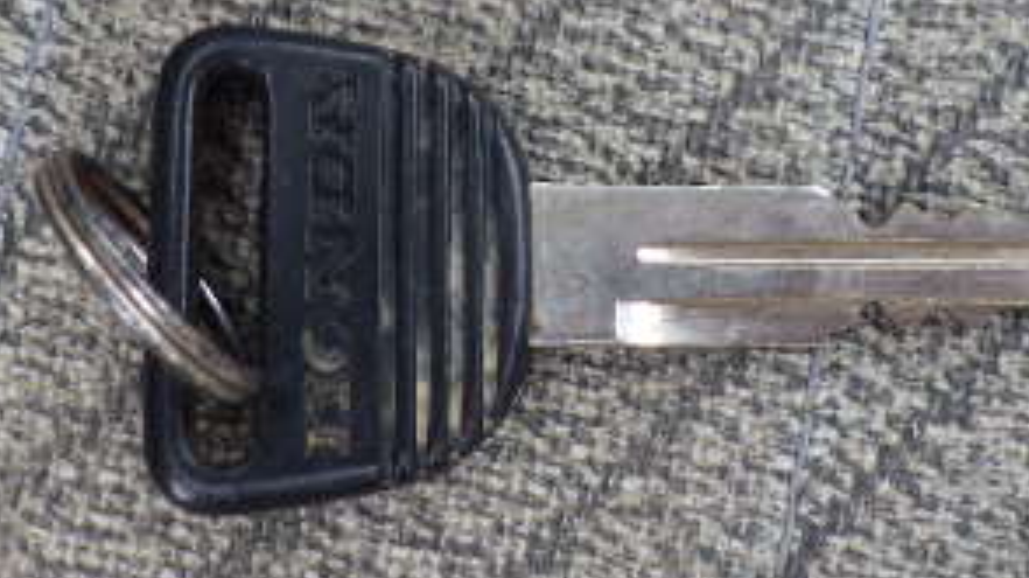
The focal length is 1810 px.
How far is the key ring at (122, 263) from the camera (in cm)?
11.5
